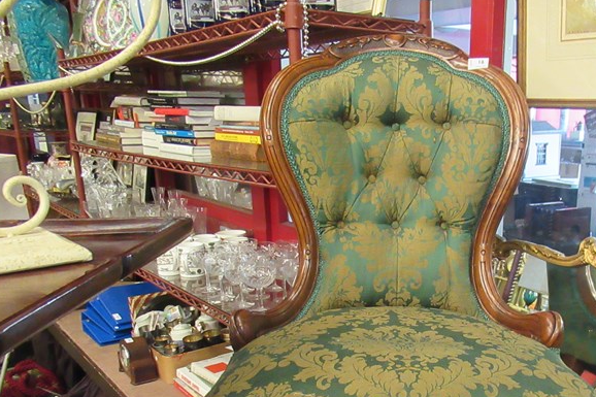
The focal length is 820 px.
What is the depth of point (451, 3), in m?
1.875
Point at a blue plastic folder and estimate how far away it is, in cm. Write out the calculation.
Position in the image: (119, 304)
Opposite edges: (101, 319), (151, 283)
Apparent size = √((151 - 101)² + (319 - 283)²) = 62 px
Real size ≈ 17.8 cm
Depth = focal length × real size / apparent size = 820 × 17.8 / 62 = 235.4 cm
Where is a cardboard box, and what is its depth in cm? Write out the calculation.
Position in the image: (186, 360)
Opposite edges: (159, 368), (229, 344)
Apparent size = √((229 - 159)² + (368 - 344)²) = 74 px
Real size ≈ 19.2 cm
Depth = focal length × real size / apparent size = 820 × 19.2 / 74 = 212.8 cm
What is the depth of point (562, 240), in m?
1.635
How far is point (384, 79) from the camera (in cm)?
143.9
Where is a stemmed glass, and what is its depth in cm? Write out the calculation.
Position in the image: (234, 274)
Opposite edges: (235, 243), (236, 308)
Apparent size = √((236 - 235)² + (308 - 243)²) = 65 px
Real size ≈ 15.2 cm
Depth = focal length × real size / apparent size = 820 × 15.2 / 65 = 191.8 cm
